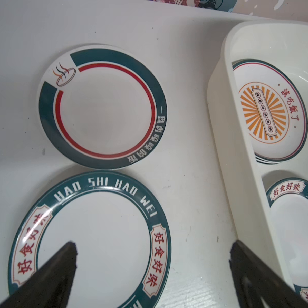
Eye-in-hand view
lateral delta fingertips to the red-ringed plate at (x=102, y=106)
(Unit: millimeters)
Left 72 millimeters
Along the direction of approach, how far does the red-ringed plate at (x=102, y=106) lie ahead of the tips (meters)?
0.198 meters
